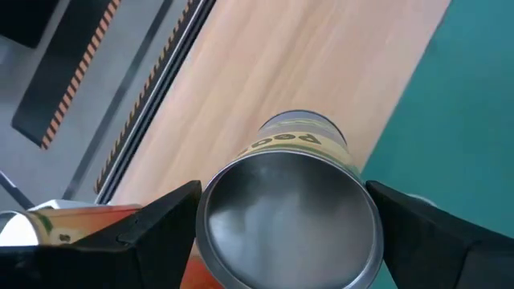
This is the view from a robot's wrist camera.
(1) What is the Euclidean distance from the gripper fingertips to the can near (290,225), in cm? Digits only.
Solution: 1.4
